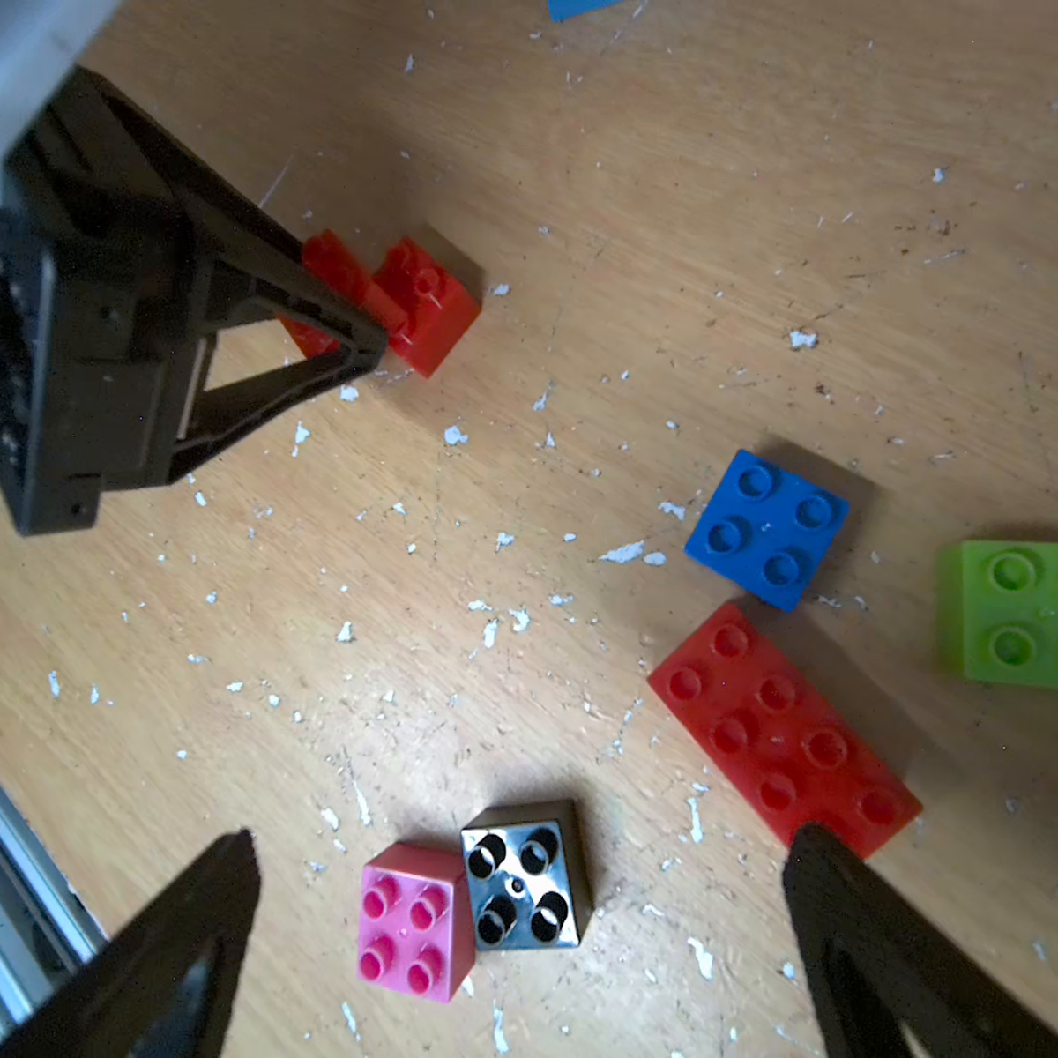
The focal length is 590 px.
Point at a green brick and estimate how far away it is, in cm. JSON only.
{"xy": [1033, 604], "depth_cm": 13.9}
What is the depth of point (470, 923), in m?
0.184
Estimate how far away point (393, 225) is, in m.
0.237
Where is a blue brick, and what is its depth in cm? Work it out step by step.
Location: (769, 526)
Endpoints: (737, 583), (796, 475)
Size in pixels = sqrt((796 - 737)**2 + (583 - 475)**2) = 123 px
True size ~ 3.1 cm
Distance = focal length * true size / size in pixels = 590 * 3.1 / 123 = 14.9 cm
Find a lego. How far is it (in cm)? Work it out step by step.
Location: (769, 729)
Endpoints: (736, 787), (828, 702)
Size in pixels = sqrt((828 - 736)**2 + (787 - 702)**2) = 125 px
True size ~ 3.1 cm
Distance = focal length * true size / size in pixels = 590 * 3.1 / 125 = 14.6 cm
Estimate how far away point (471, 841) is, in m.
0.174
